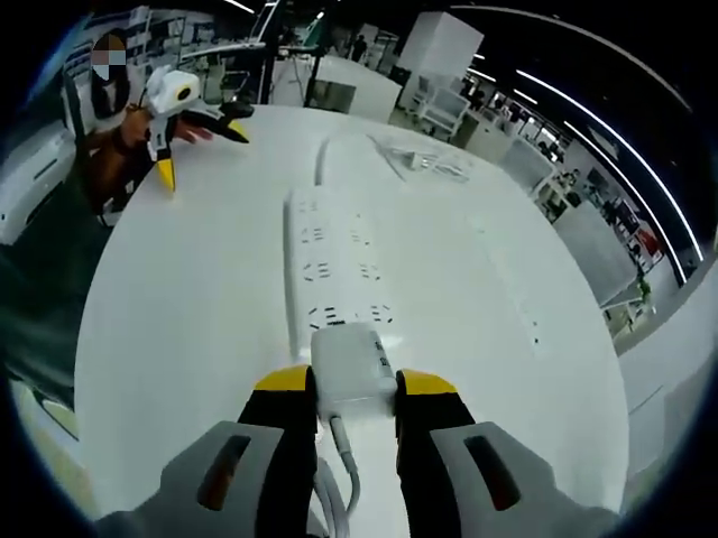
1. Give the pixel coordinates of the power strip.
(332, 263)
